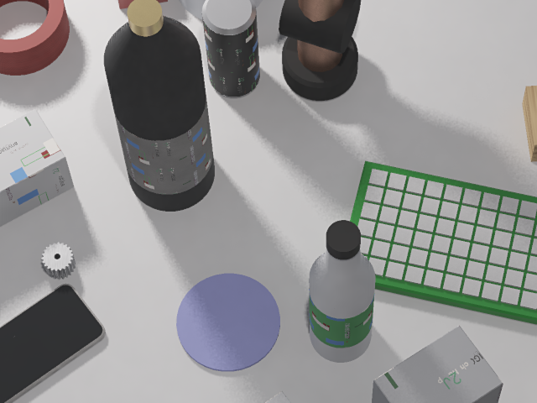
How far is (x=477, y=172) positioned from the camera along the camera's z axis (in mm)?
1798

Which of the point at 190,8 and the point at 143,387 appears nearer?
the point at 143,387

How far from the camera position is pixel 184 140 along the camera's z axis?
5.453 ft

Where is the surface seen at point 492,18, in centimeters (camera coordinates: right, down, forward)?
(23.6, -19.2, 187.5)

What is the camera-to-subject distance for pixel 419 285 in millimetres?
1732

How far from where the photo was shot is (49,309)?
1737 mm

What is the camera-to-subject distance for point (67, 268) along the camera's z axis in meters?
1.746

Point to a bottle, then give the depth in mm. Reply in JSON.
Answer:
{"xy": [160, 108], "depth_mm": 1593}

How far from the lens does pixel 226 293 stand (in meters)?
1.744

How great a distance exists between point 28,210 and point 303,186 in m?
0.277

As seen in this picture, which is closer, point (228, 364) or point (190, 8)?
point (228, 364)

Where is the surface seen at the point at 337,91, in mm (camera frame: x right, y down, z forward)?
(71, -112, 1825)

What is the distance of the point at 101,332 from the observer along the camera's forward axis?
172.5 cm

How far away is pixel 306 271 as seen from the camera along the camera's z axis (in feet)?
5.763

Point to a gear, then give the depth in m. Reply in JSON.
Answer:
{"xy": [59, 260], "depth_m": 1.744}

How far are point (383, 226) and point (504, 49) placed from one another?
0.248 m

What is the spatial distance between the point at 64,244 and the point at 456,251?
1.280 feet

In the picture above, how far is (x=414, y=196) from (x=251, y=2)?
9.91 inches
